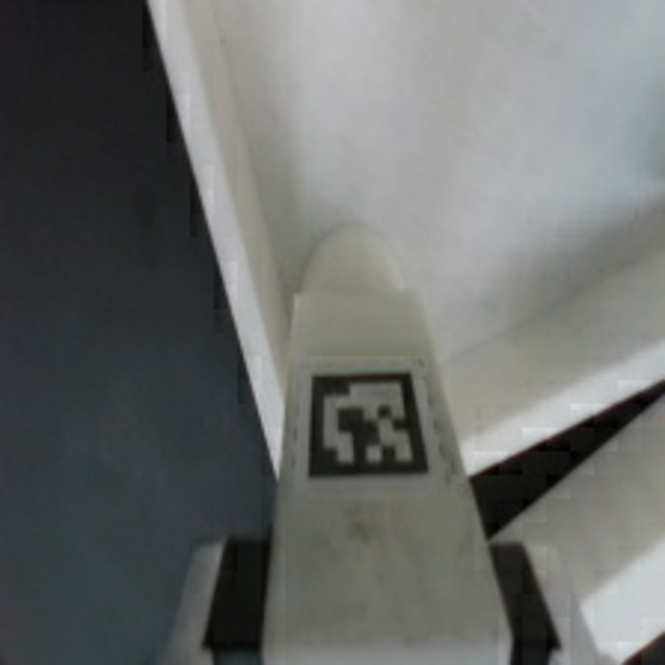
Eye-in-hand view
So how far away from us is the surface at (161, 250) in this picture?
14 cm
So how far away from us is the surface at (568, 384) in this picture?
13 cm
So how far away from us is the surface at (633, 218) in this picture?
14 cm
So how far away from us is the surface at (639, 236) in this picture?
14 cm
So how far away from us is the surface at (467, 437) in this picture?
13 cm
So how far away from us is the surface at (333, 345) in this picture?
10 cm
